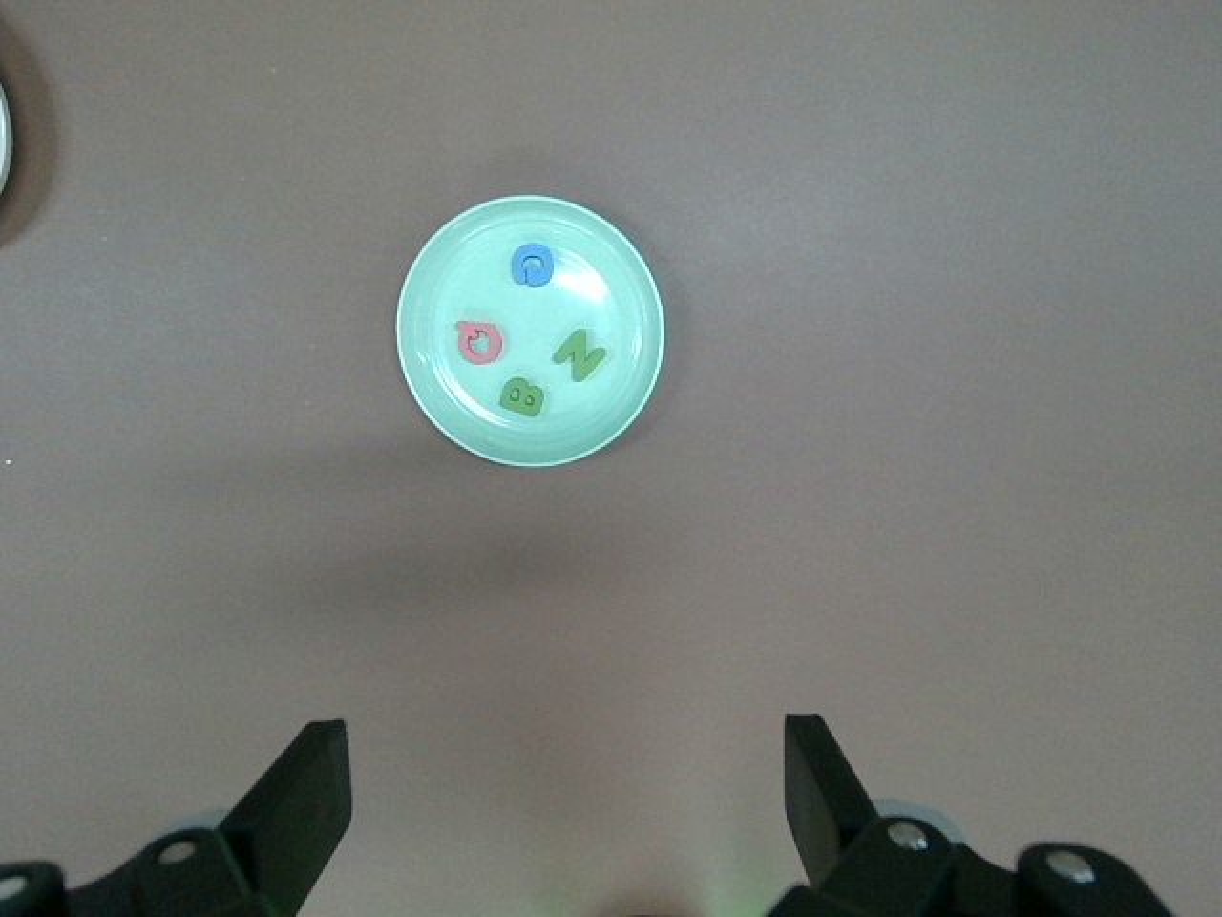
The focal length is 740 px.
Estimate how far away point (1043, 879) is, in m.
0.09
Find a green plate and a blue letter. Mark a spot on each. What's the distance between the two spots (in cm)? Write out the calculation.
Green plate: at (430, 390), depth ≈ 56.1 cm
Blue letter: at (533, 264), depth ≈ 55.5 cm
Difference across the image ≈ 12.3 cm
Depth difference = 56.1 − 55.5 = 0.6 cm
Straight-line distance = √(difference across the image² + depth difference²) = √(12.3² + 0.6²) = 12.3 cm
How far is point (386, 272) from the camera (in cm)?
56.4
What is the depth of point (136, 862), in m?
0.10
